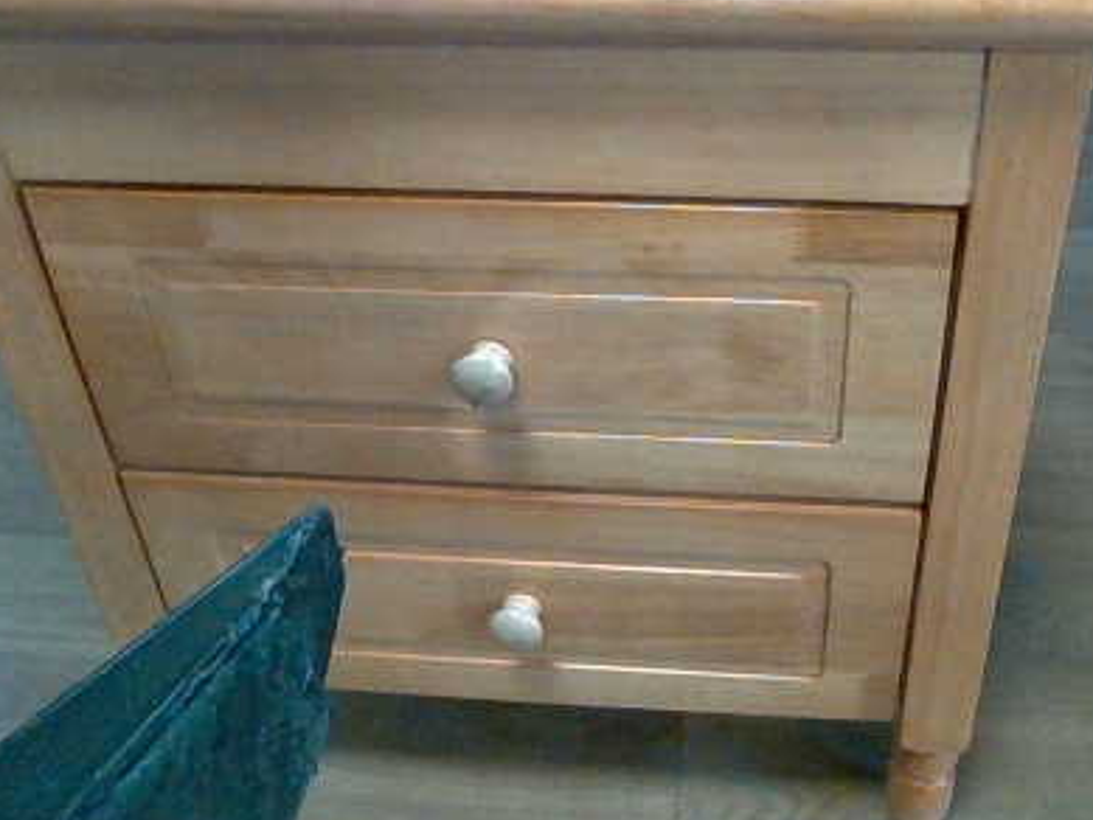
Figure out the length of the drawer at (709, 352). Report lengths in cm. Number only.

36.9

